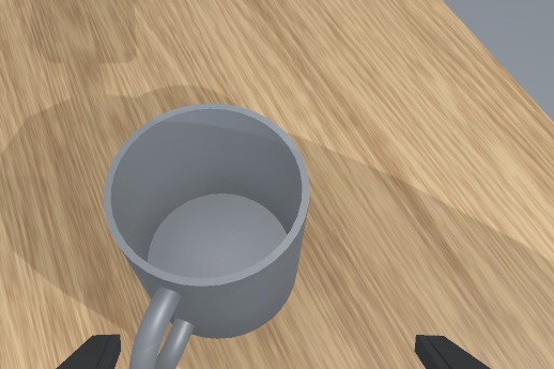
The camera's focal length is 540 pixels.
Is the fingertip distance to the spot at (25, 228) shorter than 30 cm? Write 1 for yes and 0 for no.
=> 1
Estimate how much forward motion is left before the fingertips draw even with the mug. Use centimetres. Use a full sentence.
=> The mug lies ahead of the gripper tips, along the gripper axis, by 17.2 cm.
With respect to the gripper, is the mug located on the left or on the right? Use a full sentence.
=> From the hand's current position, the mug is to the left.
